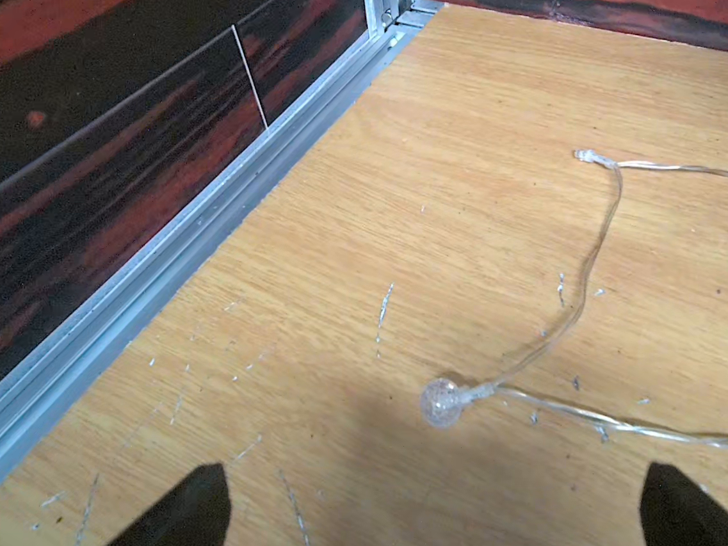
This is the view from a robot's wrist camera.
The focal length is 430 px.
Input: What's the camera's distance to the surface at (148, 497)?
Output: around 18.0 cm
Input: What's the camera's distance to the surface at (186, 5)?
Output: around 28.1 cm
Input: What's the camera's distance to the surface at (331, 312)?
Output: around 21.3 cm
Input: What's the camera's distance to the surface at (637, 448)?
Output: around 15.3 cm
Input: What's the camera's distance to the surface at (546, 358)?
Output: around 17.9 cm
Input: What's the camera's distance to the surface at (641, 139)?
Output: around 24.7 cm
